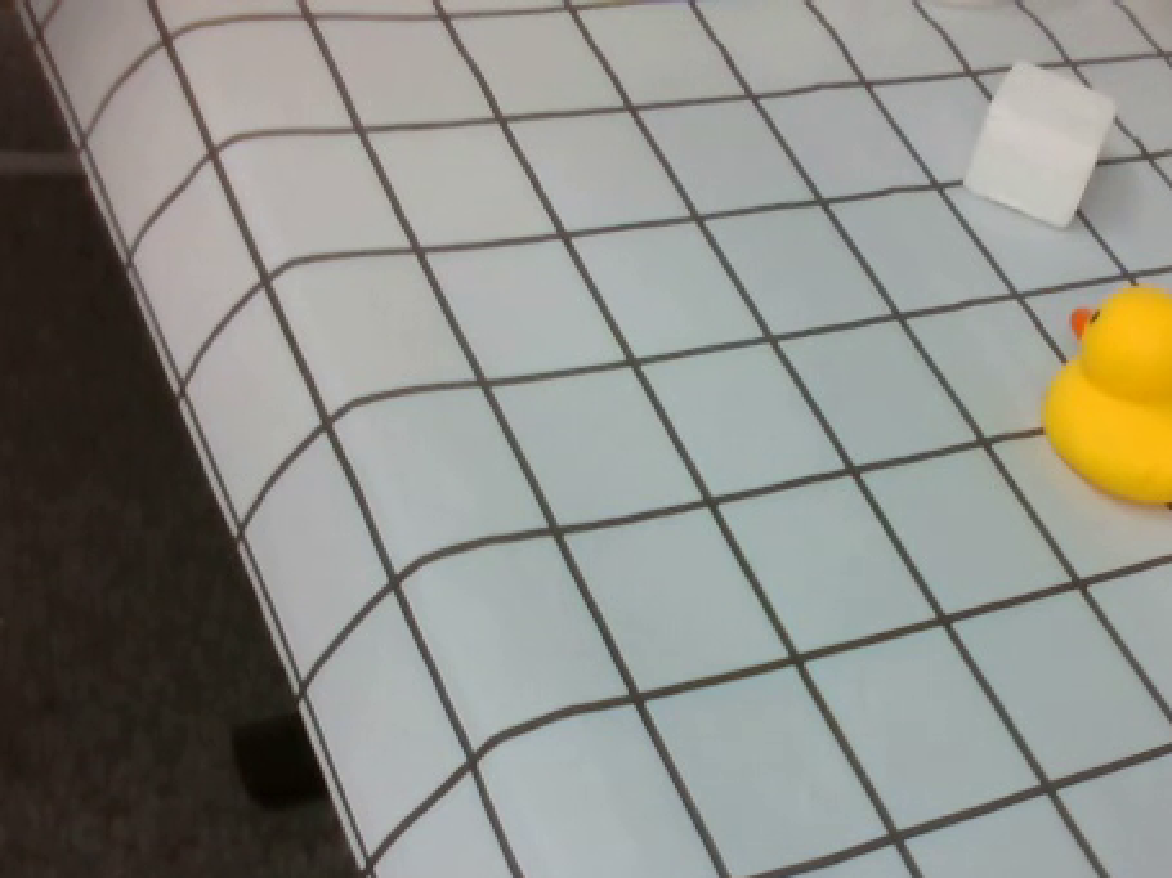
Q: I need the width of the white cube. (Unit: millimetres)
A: 36
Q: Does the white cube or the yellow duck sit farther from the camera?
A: white cube
